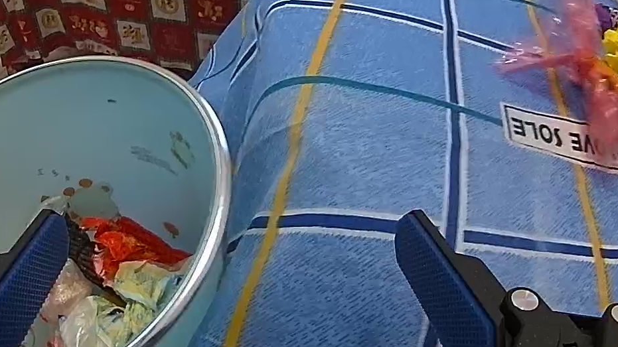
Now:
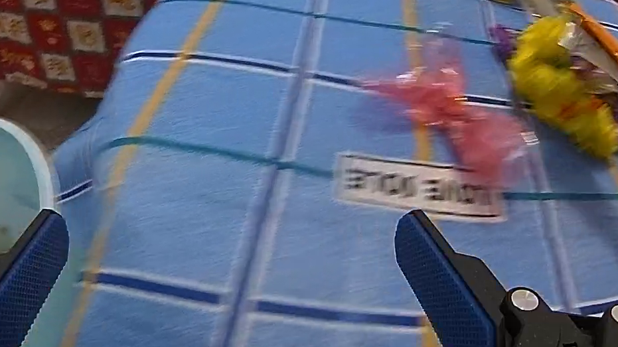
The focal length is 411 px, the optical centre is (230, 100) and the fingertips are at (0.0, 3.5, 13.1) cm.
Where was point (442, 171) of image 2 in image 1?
[580, 126]
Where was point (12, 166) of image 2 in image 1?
[139, 113]
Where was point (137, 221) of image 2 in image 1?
[333, 158]
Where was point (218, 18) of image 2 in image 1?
out of view
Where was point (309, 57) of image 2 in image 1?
[452, 17]
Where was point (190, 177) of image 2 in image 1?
[379, 115]
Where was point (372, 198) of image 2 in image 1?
[534, 144]
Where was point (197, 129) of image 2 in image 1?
[373, 71]
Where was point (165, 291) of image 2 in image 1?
[377, 227]
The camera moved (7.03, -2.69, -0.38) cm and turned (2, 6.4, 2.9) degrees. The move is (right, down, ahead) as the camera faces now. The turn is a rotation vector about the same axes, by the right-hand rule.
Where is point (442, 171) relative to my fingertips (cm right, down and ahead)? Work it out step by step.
Match in image 1: (580, 126)
Lens distortion: too large to triangulate
Estimated depth ≈ 20.3 cm
Right of the camera ≈ 11.7 cm
Down from the camera ≈ 3.9 cm
Offset = (right, down, depth) − fingertips = (11.7, 3.9, 20.3) − (0.0, 3.5, 13.1) = (11.7, 0.4, 7.2) cm
Is that point where the fingertips would close? no
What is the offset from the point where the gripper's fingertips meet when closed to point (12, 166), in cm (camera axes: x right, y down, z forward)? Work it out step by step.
Match in image 1: (139, 113)
Lens distortion: too large to triangulate
Estimated depth ≈ 27.4 cm
Right of the camera ≈ -16.4 cm
Down from the camera ≈ 4.9 cm
Offset = (right, down, depth) − fingertips = (-16.4, 4.9, 27.4) − (0.0, 3.5, 13.1) = (-16.4, 1.4, 14.3) cm
Is that point where the fingertips would close? no
